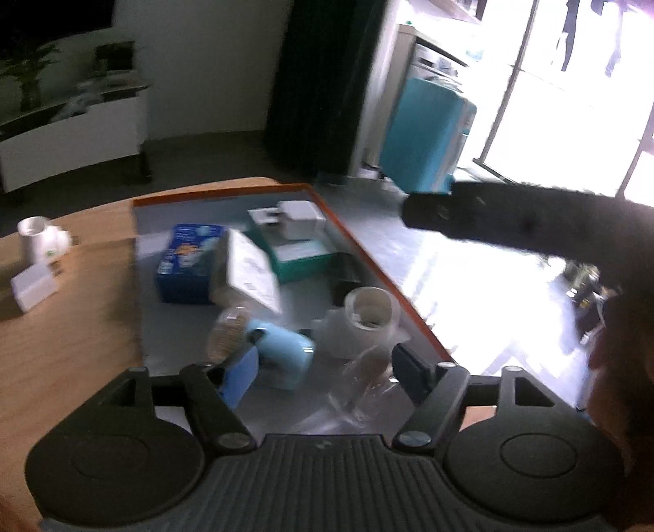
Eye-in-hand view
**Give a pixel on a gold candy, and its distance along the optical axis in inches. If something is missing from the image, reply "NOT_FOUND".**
NOT_FOUND

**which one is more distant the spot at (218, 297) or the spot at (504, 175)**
The spot at (504, 175)

